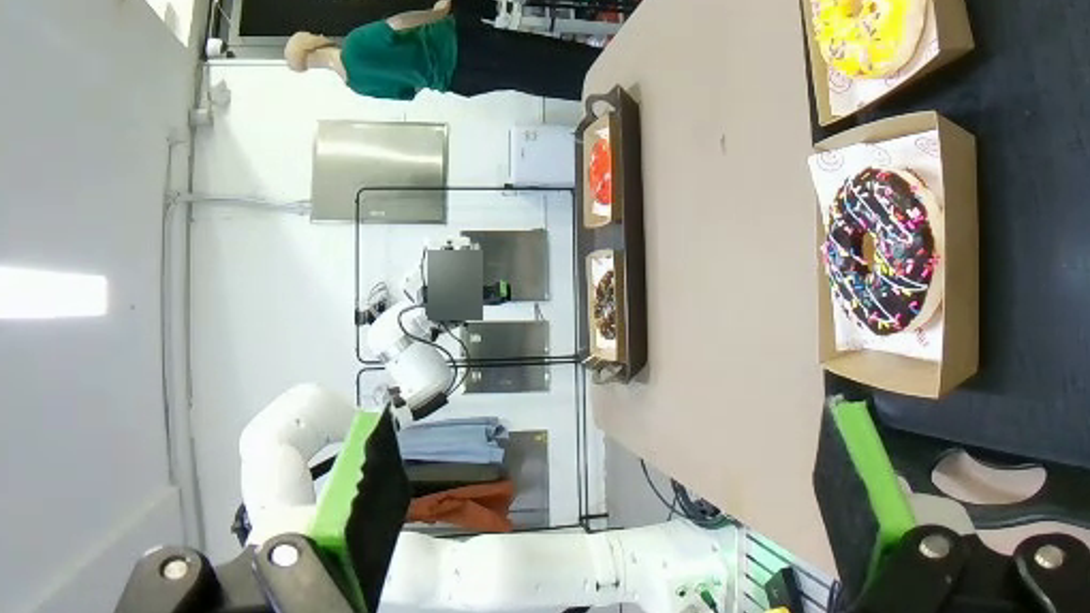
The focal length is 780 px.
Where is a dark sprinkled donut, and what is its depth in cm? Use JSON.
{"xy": [881, 285], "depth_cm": 40.3}
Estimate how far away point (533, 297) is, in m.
4.433
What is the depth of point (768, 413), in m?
0.615
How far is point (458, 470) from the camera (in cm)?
389.8
